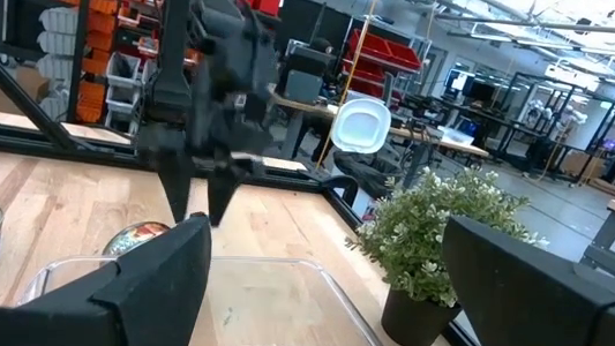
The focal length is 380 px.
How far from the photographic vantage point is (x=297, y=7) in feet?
15.190

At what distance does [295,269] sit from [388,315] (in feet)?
0.453

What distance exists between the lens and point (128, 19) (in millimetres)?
2013

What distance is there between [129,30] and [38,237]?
6.688 feet

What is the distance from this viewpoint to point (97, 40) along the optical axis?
89.56 inches

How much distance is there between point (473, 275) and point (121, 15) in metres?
2.397

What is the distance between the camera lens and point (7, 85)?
0.526 meters

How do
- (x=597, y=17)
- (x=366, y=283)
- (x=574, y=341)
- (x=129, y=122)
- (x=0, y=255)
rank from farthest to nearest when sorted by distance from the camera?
1. (x=597, y=17)
2. (x=129, y=122)
3. (x=366, y=283)
4. (x=0, y=255)
5. (x=574, y=341)

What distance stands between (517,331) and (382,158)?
2421 millimetres

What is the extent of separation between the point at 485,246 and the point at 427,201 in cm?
31.7

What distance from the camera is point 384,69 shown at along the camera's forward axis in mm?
4729

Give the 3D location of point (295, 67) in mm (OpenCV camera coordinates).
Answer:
(-74, -656, 2302)

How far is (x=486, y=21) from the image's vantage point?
5069 mm

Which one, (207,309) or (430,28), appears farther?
(430,28)

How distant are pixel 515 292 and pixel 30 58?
11.686ft

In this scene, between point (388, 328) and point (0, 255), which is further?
point (388, 328)

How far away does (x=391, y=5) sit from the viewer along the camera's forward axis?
5.129 meters

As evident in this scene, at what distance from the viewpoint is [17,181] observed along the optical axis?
1.645 feet

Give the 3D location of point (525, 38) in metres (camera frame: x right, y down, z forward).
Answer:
(2.922, -1.807, 5.078)

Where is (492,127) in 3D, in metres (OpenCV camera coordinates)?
(2.409, -0.598, 4.968)

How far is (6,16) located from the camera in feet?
9.134

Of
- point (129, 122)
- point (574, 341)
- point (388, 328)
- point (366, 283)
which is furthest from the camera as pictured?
point (129, 122)

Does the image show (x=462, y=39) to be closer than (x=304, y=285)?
No
